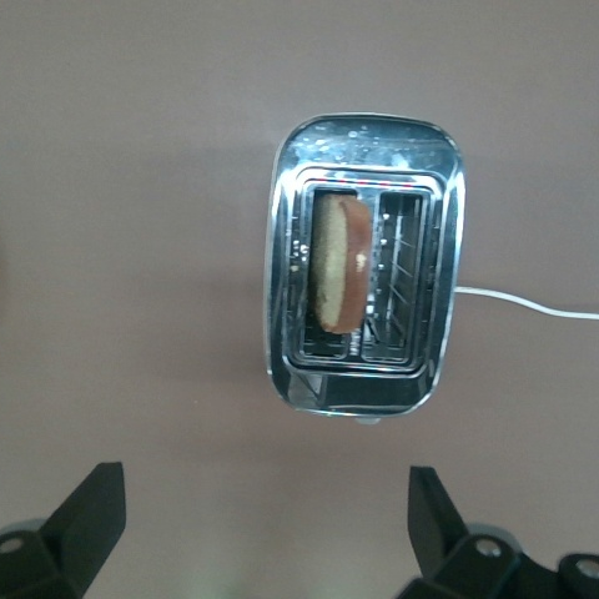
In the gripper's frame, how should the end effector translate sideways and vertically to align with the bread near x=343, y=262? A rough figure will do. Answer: 0.04m right, 0.07m up
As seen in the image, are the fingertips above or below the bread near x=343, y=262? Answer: below
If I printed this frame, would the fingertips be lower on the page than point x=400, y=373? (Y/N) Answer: Y
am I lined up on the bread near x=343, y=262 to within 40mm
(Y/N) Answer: N
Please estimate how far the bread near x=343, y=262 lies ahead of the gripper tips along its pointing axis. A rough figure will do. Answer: around 0.19m
